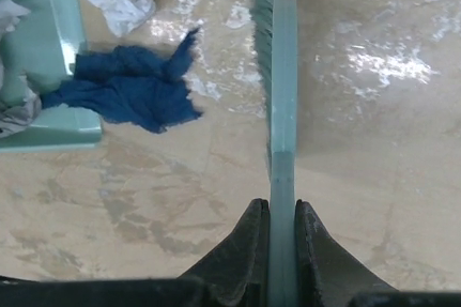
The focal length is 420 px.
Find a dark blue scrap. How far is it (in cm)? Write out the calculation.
Pixel: (127, 83)
Edge pixels: (115, 48), (131, 122)
Size in the image = √((131 − 115)² + (122 − 48)²) = 76 px
Actual size ≈ 4.9 cm
Distance = focal length × actual size ÷ size in the image = 420 × 4.9 ÷ 76 = 27.1 cm
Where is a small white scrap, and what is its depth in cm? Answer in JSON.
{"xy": [125, 2], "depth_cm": 25.1}
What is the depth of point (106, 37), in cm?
26.4
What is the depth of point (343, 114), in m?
0.275
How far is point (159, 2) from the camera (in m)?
0.249
